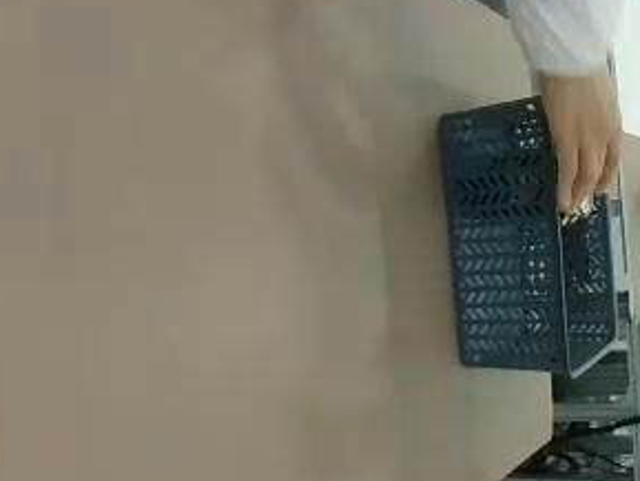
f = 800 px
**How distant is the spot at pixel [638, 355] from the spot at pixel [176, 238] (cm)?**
236.6

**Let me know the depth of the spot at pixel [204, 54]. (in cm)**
54.7

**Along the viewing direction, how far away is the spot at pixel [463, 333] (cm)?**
84.0

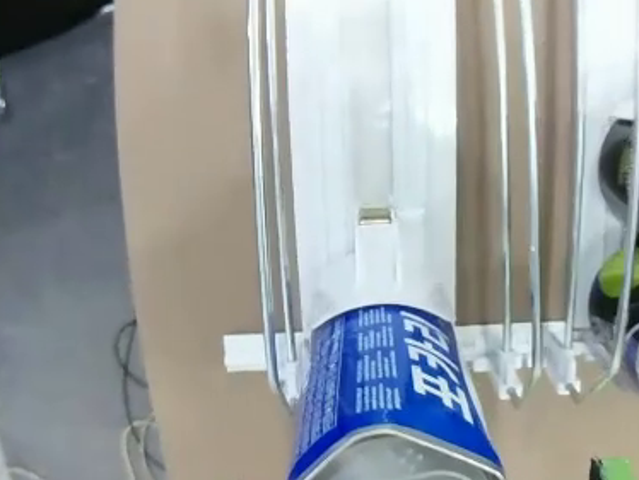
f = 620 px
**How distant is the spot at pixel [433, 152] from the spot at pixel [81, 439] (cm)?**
138.3

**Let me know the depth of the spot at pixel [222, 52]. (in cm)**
24.4

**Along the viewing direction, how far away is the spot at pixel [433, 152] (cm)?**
24.1

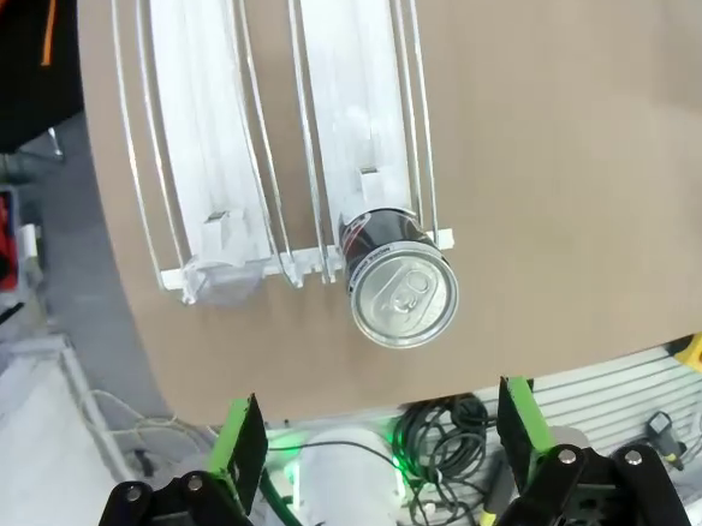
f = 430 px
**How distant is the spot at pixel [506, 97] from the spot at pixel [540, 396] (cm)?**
46.7

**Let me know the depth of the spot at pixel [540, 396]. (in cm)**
59.8

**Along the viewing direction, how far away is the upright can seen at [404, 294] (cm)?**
21.2

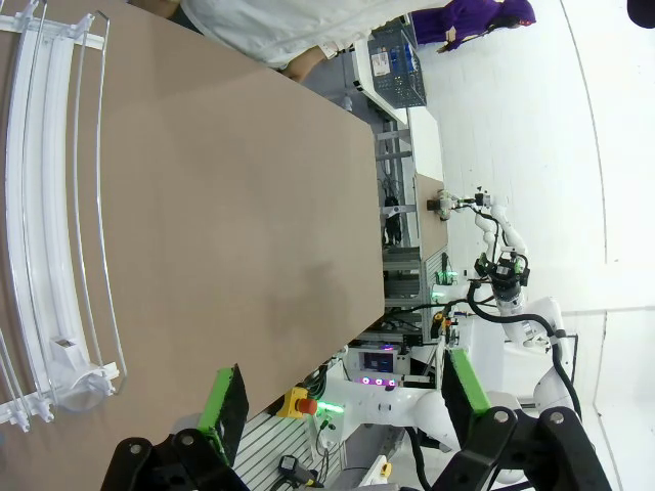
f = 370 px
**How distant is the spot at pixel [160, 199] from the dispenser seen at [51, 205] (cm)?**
14.6

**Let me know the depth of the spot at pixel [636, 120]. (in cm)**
322.1

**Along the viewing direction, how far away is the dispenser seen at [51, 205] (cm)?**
27.7

